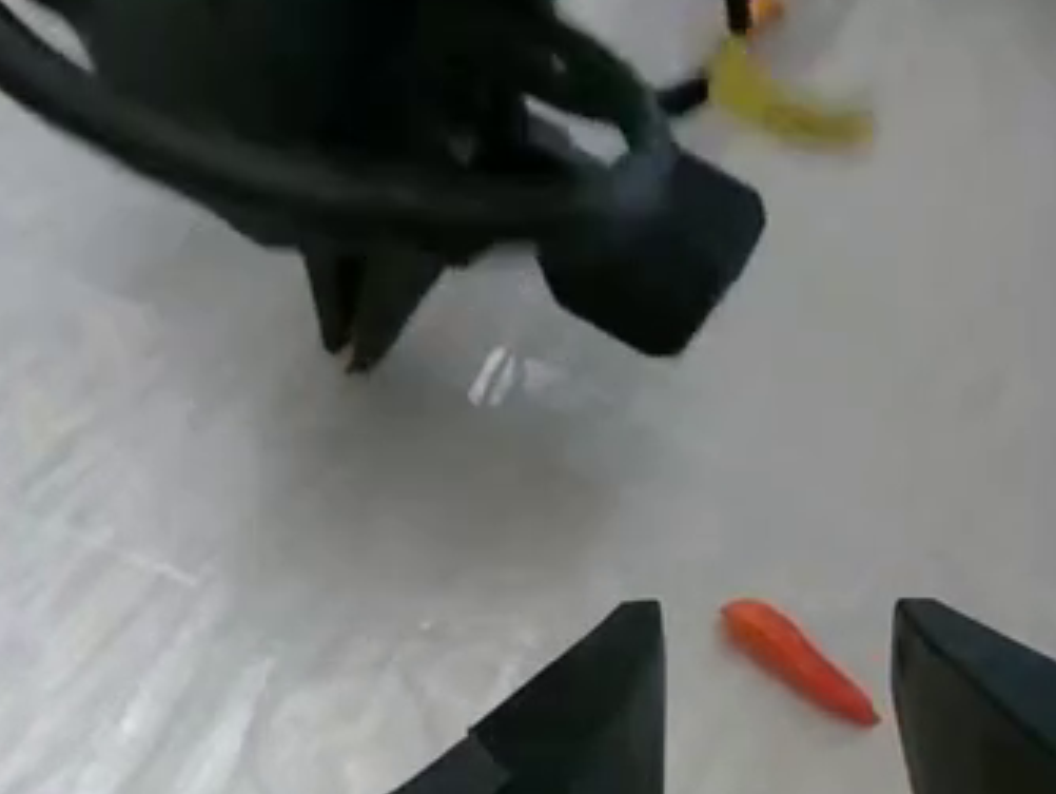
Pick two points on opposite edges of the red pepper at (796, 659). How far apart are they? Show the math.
Real span ≈ 5.6 cm
Opposite edges: (730, 604), (873, 724)
Apparent span = √((873 − 730)² + (724 − 604)²) = 187 px
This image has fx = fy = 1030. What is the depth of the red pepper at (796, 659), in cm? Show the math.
Depth = focal length × real span / apparent span = 1030 × 5.6 / 187 = 30.8 cm
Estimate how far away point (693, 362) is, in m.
0.355
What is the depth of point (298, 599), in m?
0.283
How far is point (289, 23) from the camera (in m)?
0.189
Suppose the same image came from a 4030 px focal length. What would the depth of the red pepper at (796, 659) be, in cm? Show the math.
Depth = focal length × real span / apparent span = 4030 × 5.6 / 187 = 120.7 cm
